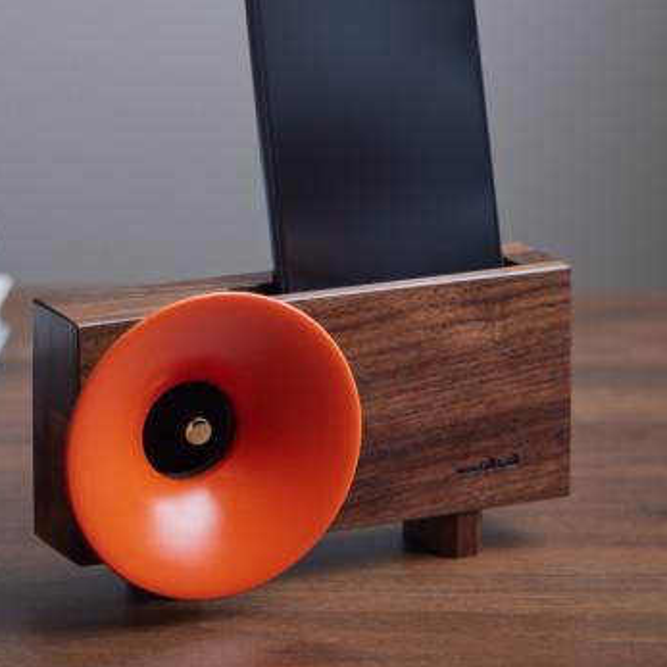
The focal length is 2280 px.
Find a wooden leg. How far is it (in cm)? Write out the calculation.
Pixel: (446, 533)
Edge pixels: (402, 533), (481, 533)
Size in the image = 481 − 402 = 79 px
Real size ≈ 2.7 cm
Depth = focal length × real size / size in the image = 2280 × 2.7 / 79 = 77.9 cm
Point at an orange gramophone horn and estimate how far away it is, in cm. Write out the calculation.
Pixel: (212, 446)
Edge pixels: (120, 573), (304, 316)
Size in the image = √((304 − 120)² + (573 − 316)²) = 316 px
Real size ≈ 9.9 cm
Depth = focal length × real size / size in the image = 2280 × 9.9 / 316 = 71.4 cm
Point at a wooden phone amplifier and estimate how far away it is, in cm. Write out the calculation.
Pixel: (410, 387)
Edge pixels: (33, 391), (568, 391)
Size in the image = 568 − 33 = 535 px
Real size ≈ 17.7 cm
Depth = focal length × real size / size in the image = 2280 × 17.7 / 535 = 75.4 cm
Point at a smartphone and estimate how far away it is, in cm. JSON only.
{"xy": [368, 75], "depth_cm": 75.9}
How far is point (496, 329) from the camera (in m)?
0.76
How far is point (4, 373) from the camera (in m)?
0.94
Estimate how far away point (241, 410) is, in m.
0.73
